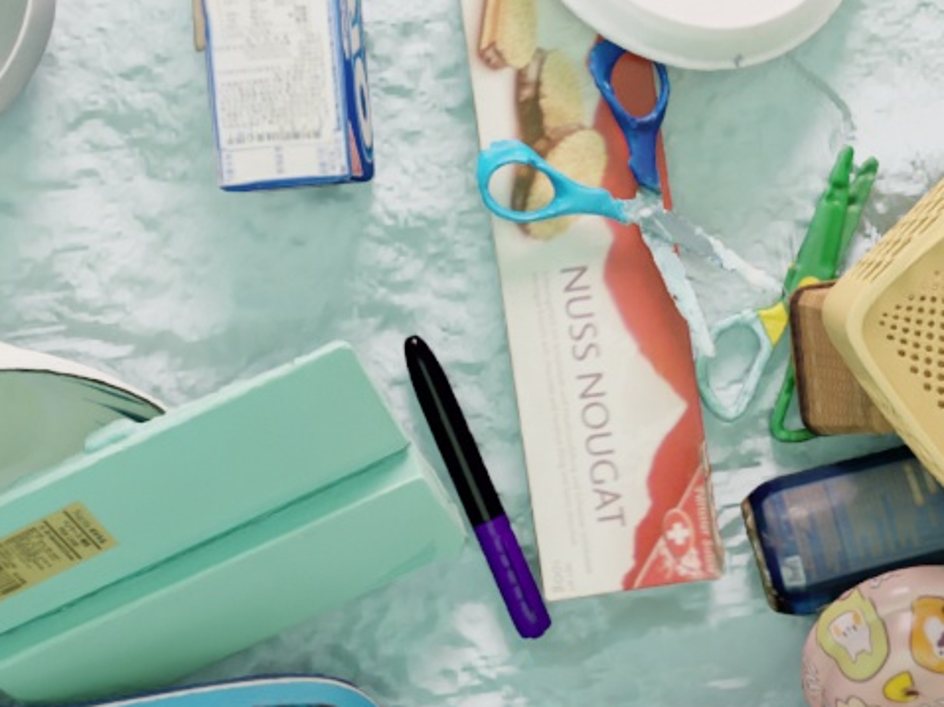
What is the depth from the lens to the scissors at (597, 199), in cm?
69.7
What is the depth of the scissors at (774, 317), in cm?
74.4
